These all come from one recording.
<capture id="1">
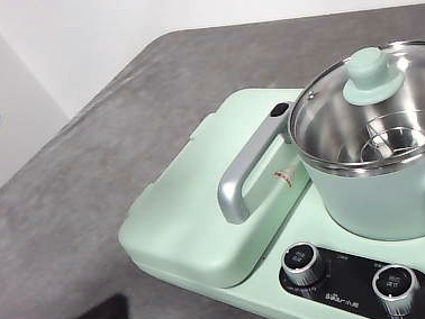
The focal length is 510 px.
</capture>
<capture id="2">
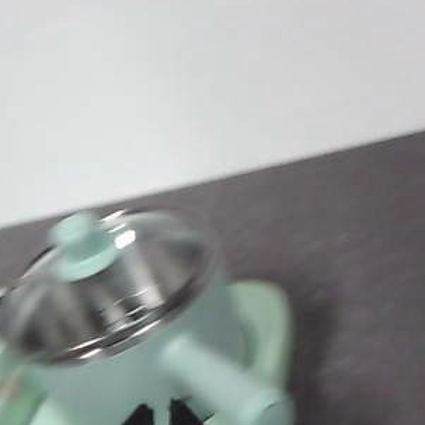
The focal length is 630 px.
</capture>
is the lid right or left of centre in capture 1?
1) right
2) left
1
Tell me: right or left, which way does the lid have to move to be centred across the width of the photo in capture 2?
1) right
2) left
1
